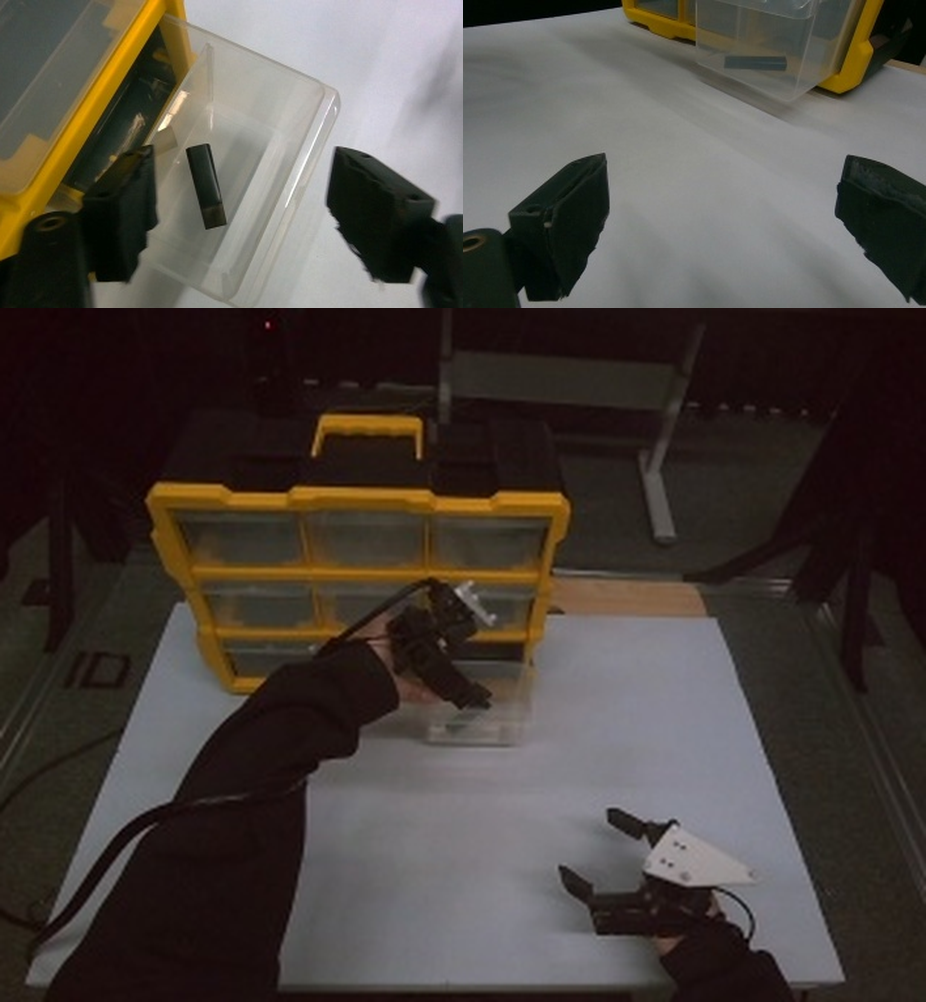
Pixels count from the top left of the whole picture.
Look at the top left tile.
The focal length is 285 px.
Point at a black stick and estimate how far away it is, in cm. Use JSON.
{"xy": [206, 186], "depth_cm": 20.2}
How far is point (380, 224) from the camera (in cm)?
7.5
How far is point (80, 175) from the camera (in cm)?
22.2
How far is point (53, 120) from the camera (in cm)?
12.5
